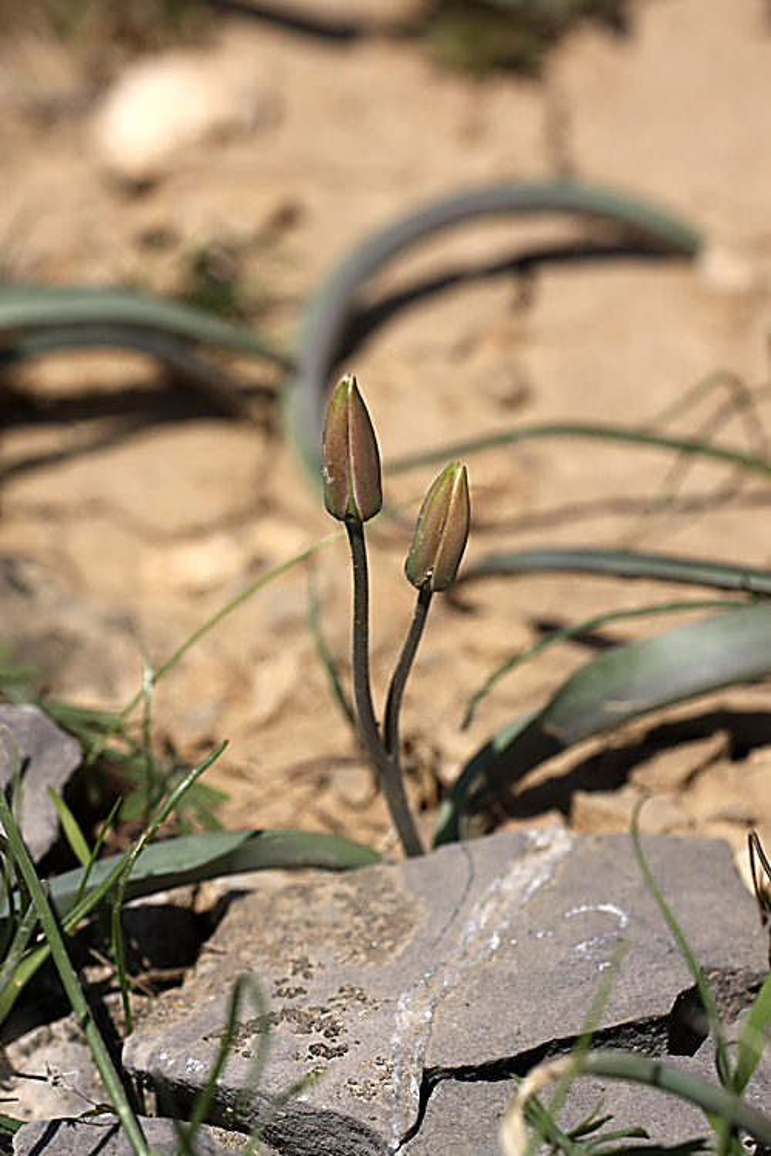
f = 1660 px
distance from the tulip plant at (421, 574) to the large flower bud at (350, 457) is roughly 2.7 cm
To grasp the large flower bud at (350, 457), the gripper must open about 1.0 cm.
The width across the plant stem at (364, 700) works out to 0.3 cm.
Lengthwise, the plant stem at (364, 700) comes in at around 7.1 cm.
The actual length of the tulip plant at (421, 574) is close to 8.8 cm.
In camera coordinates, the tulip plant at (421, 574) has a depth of 31.0 cm.
